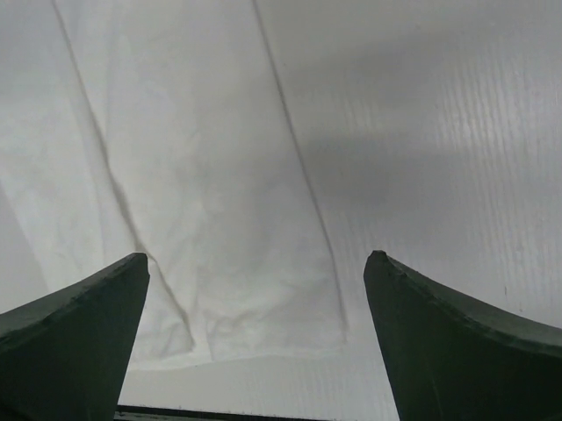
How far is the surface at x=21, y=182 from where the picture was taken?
11.5 in.
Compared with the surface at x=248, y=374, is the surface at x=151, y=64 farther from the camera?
Nope.
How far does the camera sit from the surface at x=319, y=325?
9.9 in.
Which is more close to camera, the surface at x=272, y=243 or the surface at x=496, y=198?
The surface at x=496, y=198.
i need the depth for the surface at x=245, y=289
10.2 in.
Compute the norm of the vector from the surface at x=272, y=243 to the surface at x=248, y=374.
4.2 in.
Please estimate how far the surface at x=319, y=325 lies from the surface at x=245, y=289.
2.1 in.
